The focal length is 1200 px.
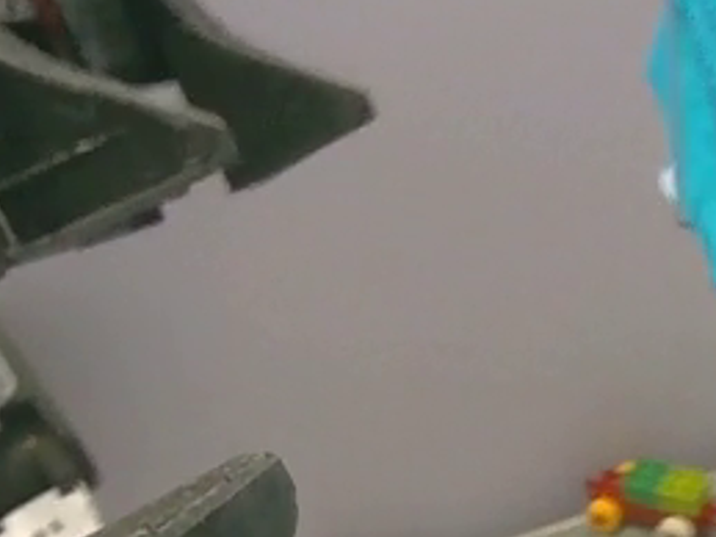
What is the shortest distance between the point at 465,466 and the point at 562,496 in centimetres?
9.4

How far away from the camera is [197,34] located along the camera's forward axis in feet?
1.64

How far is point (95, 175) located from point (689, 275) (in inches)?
23.67

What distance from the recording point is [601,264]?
2.931 feet

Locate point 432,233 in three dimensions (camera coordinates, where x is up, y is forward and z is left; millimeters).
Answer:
(24, 864, -56)

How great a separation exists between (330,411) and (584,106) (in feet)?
0.97

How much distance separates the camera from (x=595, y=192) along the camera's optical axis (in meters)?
0.86

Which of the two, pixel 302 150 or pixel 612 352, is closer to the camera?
pixel 302 150

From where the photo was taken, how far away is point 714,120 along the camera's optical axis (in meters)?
0.41

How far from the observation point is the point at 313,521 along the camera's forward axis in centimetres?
96.9

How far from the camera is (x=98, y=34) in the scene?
1.619ft

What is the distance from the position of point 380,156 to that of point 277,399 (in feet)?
0.67

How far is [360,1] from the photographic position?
78.2 cm

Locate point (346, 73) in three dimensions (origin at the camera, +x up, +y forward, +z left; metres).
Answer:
(0.125, 0.803, 0.003)

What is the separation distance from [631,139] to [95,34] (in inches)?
18.14

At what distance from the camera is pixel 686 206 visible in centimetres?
41.9

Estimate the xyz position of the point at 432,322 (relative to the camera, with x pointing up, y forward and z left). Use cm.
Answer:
(-4.0, 89.7, -5.8)

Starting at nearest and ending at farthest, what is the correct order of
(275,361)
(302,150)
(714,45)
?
(714,45), (302,150), (275,361)

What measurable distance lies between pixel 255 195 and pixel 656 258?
0.30 meters

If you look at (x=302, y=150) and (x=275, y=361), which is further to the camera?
(x=275, y=361)

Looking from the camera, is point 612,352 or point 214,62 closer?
point 214,62

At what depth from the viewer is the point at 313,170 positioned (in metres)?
0.83

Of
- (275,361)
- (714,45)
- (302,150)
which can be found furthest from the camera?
(275,361)
